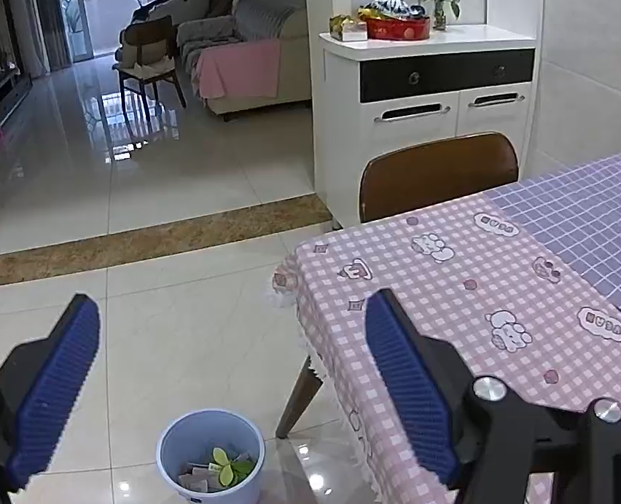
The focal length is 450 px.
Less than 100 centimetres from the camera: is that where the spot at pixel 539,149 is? no
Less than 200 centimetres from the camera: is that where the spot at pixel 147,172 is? no
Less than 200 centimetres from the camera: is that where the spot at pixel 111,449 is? yes
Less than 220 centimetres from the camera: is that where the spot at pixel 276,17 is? no
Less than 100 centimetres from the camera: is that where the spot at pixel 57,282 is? no
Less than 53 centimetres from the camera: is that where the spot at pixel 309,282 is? no
